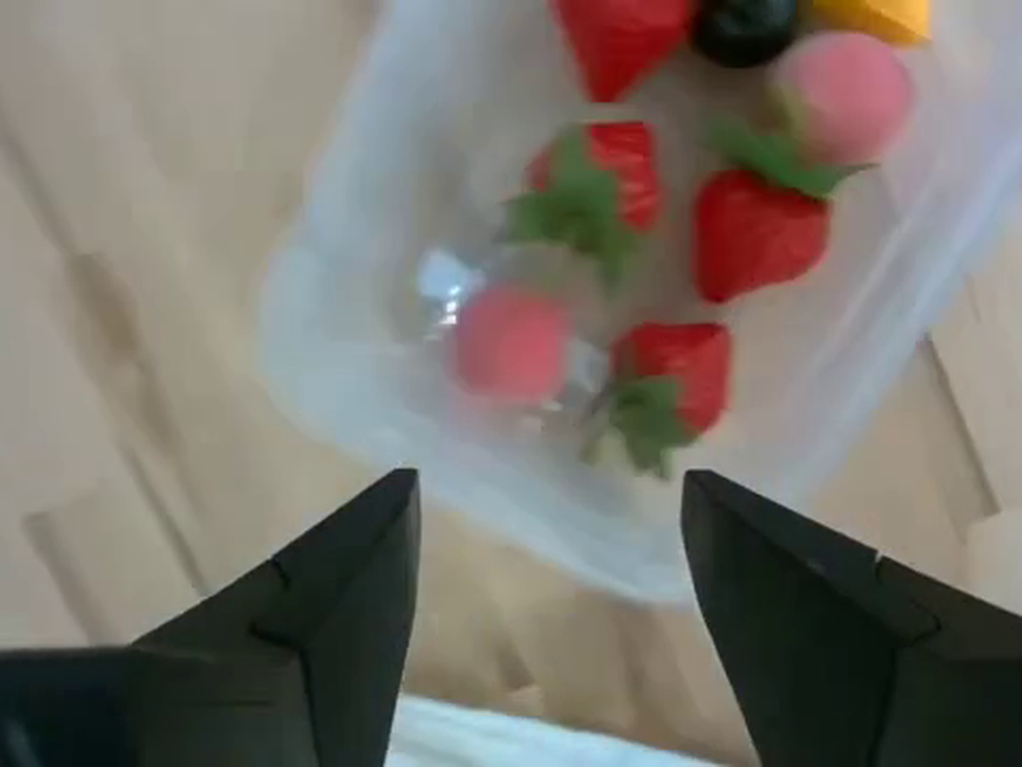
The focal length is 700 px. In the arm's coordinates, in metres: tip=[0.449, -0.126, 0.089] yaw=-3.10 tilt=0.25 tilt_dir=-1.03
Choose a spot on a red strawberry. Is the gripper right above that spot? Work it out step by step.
Red strawberry: at (627, 33)
Where the gripper would land: (578, 397)
Error right in the picture: about 0.010 m
Error up in the picture: about 0.089 m
Picture right, in the arm's axes = (cos(yaw), sin(yaw)) = (cos(-3.10), sin(-3.10)) = (-0.999, -0.042)
Picture up, in the arm's axes = (-sin(yaw), cos(yaw)) = (0.042, -0.999)
Move = error right * picture right + error up * picture up = 0.010 * (-0.999, -0.042) + 0.089 * (0.042, -0.999) = (-0.006, -0.089) m
New position = tip + move = (0.449, -0.126) + (-0.006, -0.089) = (0.443, -0.215) m
Distance to move = sqrt((-0.006)^2 + (-0.089)^2) = 0.089 m
Lined up (within 0.02 m)? 0.089 >= 0.02, so no
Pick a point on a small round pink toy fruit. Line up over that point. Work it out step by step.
Small round pink toy fruit: at (839, 82)
Where the gripper would land: (578, 397)
Error right in the picture: about 0.057 m
Error up in the picture: about 0.078 m
Picture right, in the arm's axes = (cos(yaw), sin(yaw)) = (cos(-3.10), sin(-3.10)) = (-0.999, -0.042)
Picture up, in the arm's axes = (-sin(yaw), cos(yaw)) = (0.042, -0.999)
Move = error right * picture right + error up * picture up = 0.057 * (-0.999, -0.042) + 0.078 * (0.042, -0.999) = (-0.054, -0.080) m
New position = tip + move = (0.449, -0.126) + (-0.054, -0.080) = (0.395, -0.206) m
Distance to move = sqrt((-0.054)^2 + (-0.080)^2) = 0.097 m
Lined up before the move (within 0.02 m)? 0.097 >= 0.02, so no
